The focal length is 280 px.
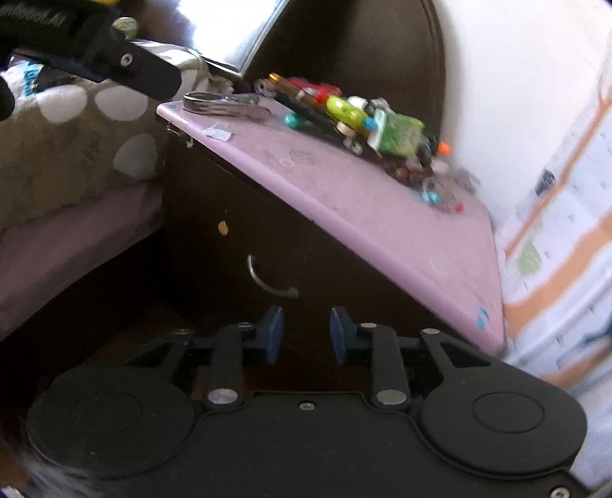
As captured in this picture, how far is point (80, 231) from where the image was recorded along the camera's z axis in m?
0.312

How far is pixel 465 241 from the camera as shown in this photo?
0.335 metres

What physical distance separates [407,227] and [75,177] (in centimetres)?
41.9

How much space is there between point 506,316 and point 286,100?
39.0 cm

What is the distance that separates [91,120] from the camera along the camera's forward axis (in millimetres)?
262

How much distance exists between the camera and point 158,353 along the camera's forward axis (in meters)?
0.077

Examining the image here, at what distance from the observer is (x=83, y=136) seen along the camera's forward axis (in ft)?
0.852

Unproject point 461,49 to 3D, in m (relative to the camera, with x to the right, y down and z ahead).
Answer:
(0.302, -0.400, 0.398)

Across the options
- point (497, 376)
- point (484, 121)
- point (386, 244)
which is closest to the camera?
point (497, 376)

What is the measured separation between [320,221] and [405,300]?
0.114 meters

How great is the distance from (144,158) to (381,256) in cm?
36.8

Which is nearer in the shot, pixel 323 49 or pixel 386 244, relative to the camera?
pixel 386 244

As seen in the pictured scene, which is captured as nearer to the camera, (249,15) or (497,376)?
(497,376)

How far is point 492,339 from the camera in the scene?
0.230m

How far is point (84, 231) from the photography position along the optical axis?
319 millimetres

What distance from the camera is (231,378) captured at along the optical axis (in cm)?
6.4

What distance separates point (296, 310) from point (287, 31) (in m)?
0.467

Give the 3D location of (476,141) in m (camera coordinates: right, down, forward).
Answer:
(0.343, -0.225, 0.483)

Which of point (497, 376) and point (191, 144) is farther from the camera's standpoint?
point (191, 144)

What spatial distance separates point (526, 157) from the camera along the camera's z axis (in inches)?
17.10

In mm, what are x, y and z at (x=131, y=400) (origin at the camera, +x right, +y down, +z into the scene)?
(-40, 33, 49)

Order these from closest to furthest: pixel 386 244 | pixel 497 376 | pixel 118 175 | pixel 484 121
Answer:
pixel 497 376
pixel 386 244
pixel 118 175
pixel 484 121

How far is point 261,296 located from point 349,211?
18.0 centimetres
